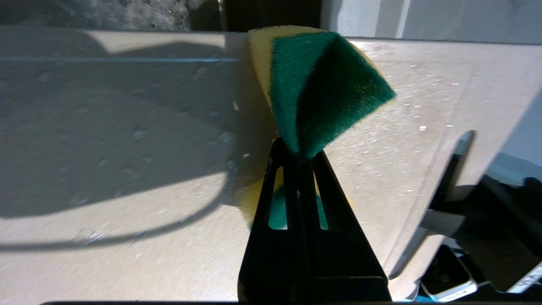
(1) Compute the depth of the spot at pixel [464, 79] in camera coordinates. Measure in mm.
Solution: 148 millimeters
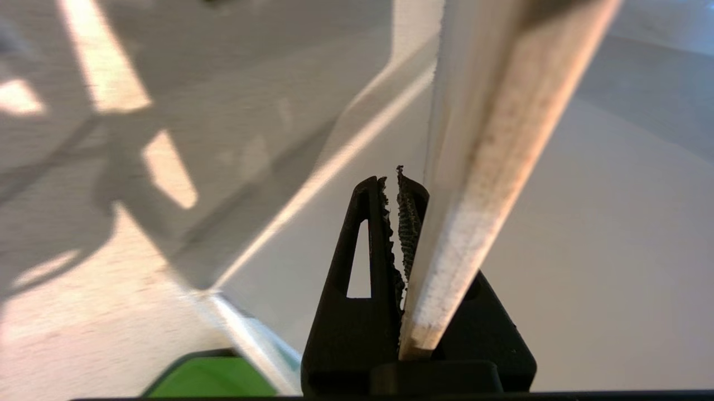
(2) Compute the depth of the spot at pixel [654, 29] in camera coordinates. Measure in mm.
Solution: 468 millimeters
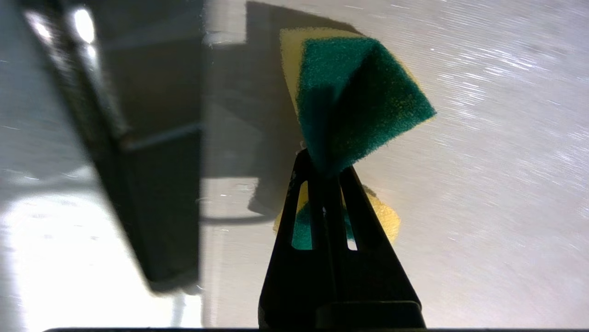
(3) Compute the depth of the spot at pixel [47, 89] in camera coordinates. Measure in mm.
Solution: 130 millimeters
